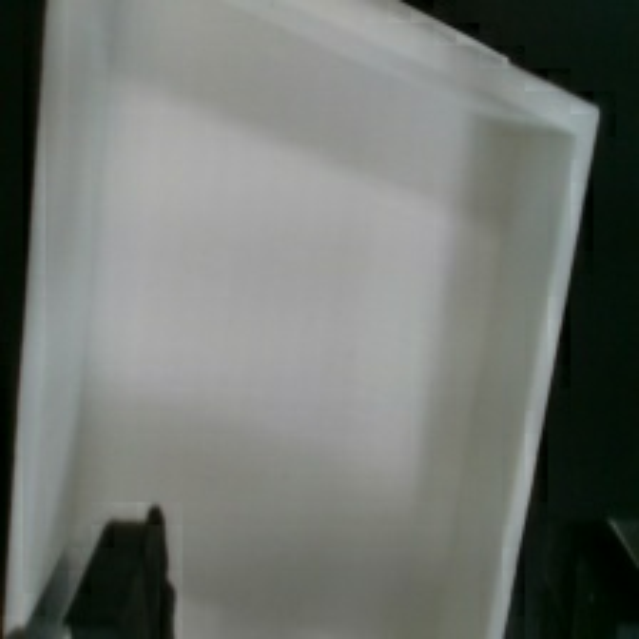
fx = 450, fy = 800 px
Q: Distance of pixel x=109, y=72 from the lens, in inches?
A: Around 6.6 inches.
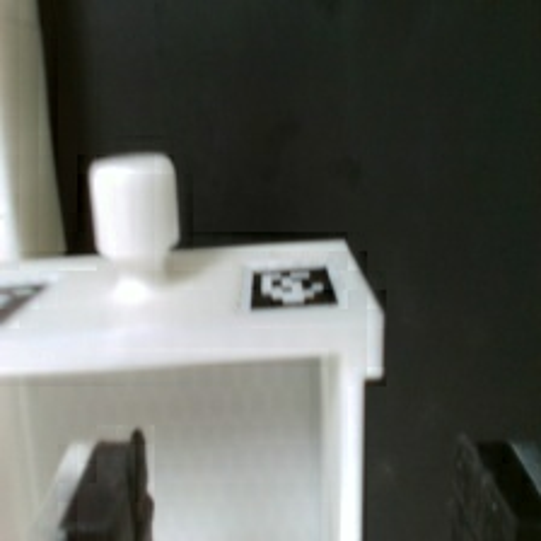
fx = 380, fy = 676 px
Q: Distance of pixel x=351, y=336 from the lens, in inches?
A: Around 3.1 inches.
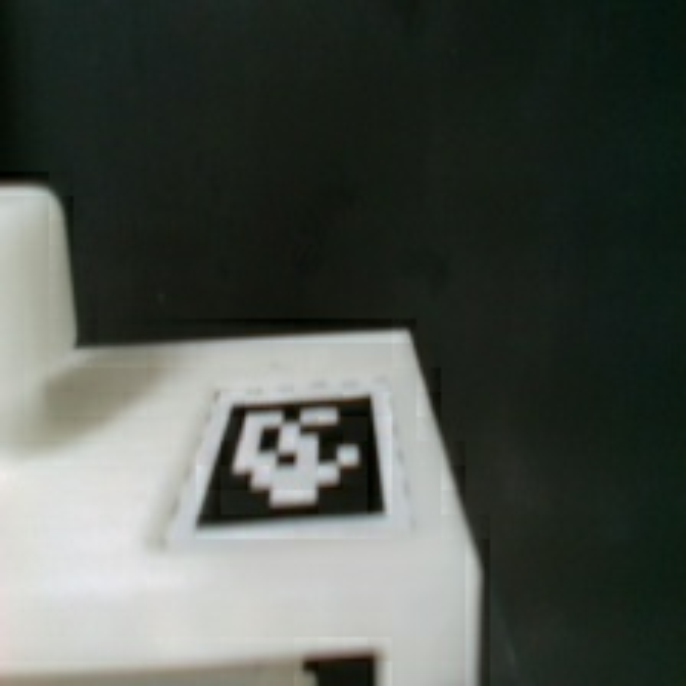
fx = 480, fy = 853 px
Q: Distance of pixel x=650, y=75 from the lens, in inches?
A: Around 4.9 inches.
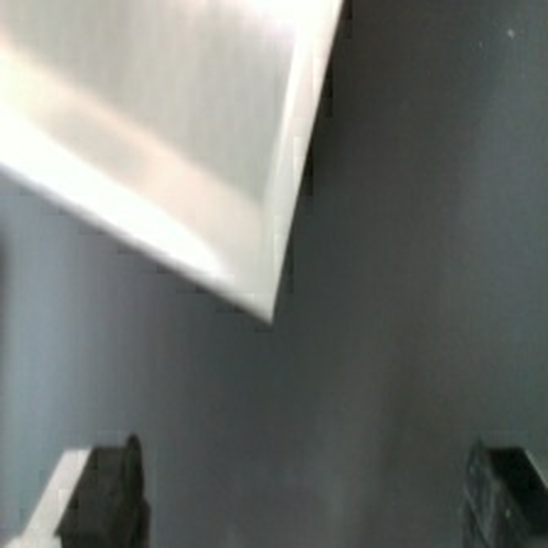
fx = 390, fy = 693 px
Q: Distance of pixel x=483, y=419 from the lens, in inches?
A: Around 6.4 inches.
